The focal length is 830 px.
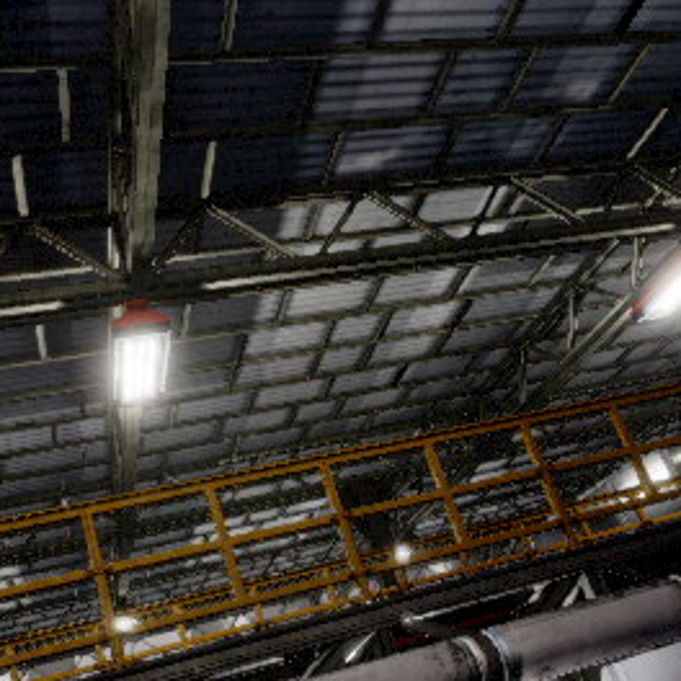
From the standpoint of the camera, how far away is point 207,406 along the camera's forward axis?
13936mm

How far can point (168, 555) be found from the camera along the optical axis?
6176 mm

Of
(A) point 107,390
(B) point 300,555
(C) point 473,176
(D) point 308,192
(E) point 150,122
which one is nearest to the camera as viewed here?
(E) point 150,122

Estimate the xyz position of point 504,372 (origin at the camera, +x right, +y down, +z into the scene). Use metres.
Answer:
(3.17, 0.77, 16.45)

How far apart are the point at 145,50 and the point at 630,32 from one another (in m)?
5.70

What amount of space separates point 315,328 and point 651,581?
717 centimetres

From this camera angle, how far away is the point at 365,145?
966 centimetres

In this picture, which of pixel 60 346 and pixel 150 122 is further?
pixel 60 346

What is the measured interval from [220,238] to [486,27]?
3666 mm

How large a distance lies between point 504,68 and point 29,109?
4839 millimetres

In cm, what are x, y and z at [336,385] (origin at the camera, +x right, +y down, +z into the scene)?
(-11, 92, 1489)

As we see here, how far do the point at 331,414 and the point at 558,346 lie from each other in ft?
15.3

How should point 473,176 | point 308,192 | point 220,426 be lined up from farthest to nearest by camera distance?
point 220,426, point 473,176, point 308,192

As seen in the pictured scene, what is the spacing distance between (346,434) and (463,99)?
346 inches

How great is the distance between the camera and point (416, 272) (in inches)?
482

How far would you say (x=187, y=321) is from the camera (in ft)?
37.2

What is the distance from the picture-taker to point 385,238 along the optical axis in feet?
37.3

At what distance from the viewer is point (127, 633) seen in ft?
19.0

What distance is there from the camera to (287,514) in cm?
2074

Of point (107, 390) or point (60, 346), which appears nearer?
point (60, 346)

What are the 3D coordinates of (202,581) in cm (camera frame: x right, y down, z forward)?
(-421, 738, 2390)

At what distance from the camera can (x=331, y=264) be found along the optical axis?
9364mm

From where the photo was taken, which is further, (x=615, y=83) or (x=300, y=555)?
(x=300, y=555)
